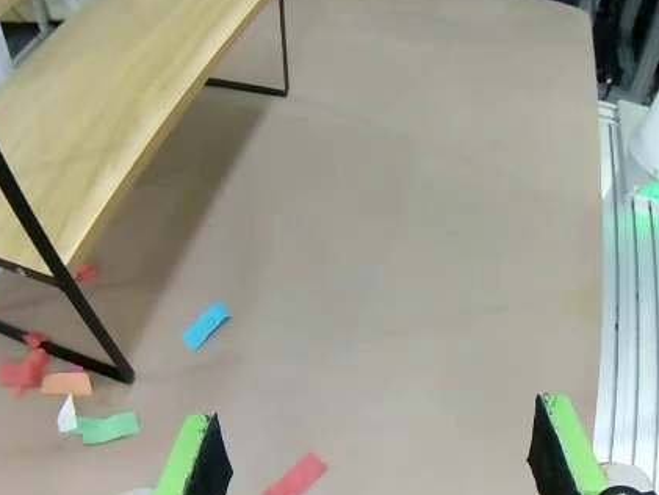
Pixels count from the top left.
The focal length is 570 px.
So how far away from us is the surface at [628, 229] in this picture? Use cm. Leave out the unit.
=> 75
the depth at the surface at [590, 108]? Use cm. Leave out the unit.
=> 69
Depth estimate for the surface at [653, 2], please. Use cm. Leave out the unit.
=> 192
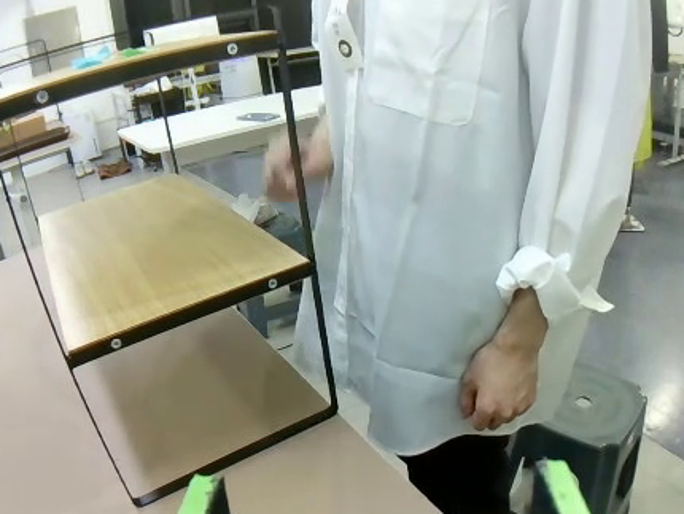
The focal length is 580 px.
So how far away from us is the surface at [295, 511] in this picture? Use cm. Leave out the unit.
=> 42
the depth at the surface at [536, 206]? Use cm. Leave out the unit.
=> 51
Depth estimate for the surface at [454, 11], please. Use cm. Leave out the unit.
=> 51
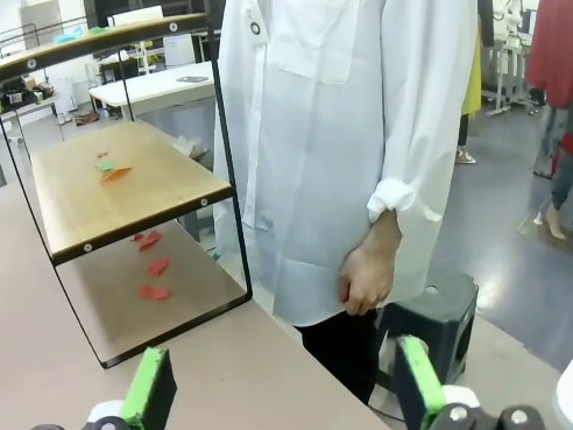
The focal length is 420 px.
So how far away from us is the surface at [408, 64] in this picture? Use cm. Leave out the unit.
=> 48
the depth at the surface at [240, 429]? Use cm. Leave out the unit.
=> 36
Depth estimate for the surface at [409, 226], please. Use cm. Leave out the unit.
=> 54
